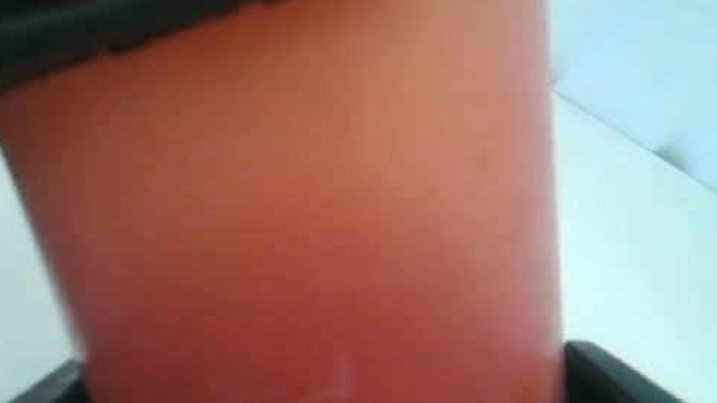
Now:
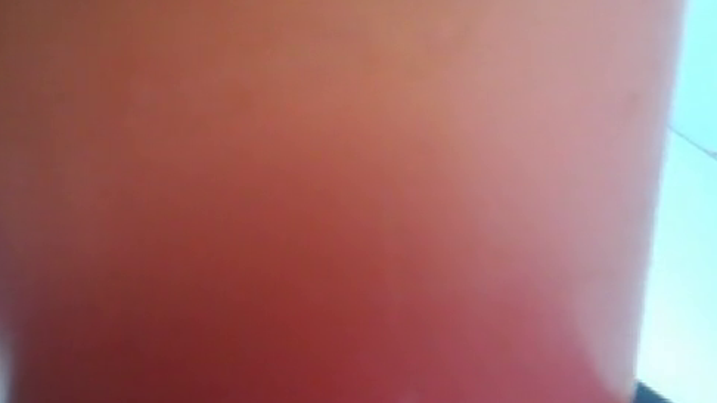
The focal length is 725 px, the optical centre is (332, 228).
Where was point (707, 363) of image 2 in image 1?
out of view
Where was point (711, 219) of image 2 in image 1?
out of view
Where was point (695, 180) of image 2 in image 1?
out of view
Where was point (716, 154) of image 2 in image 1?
out of view
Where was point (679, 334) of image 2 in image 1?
out of view
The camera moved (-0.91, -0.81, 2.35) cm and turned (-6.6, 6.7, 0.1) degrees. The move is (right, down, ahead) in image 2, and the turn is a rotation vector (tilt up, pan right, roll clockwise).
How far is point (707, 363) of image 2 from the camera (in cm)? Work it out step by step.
In image 1: out of view, so can't triangulate
Depth ≈ 37.4 cm
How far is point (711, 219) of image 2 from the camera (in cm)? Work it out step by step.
In image 1: out of view, so can't triangulate
Depth ≈ 46.6 cm
